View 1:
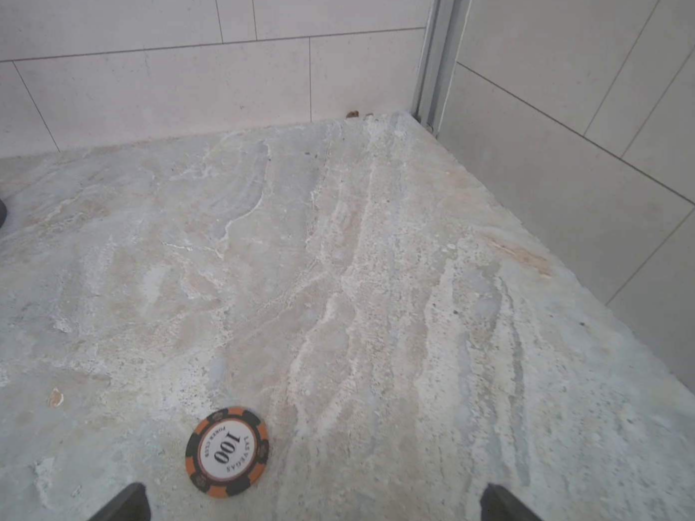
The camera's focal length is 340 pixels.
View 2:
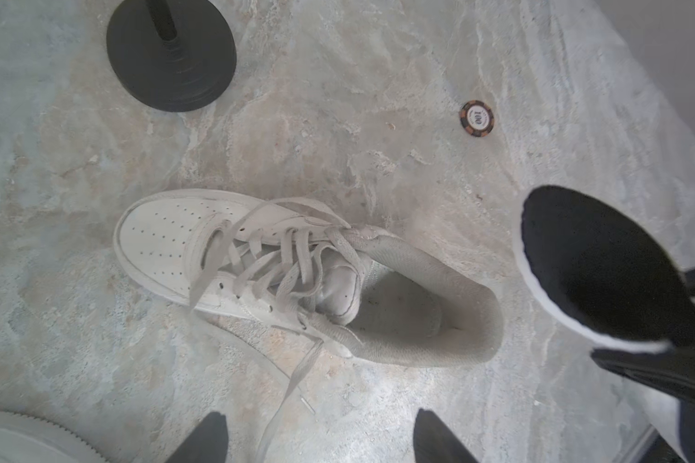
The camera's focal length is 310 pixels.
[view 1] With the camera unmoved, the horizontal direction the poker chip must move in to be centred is right.
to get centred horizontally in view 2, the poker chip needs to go left.
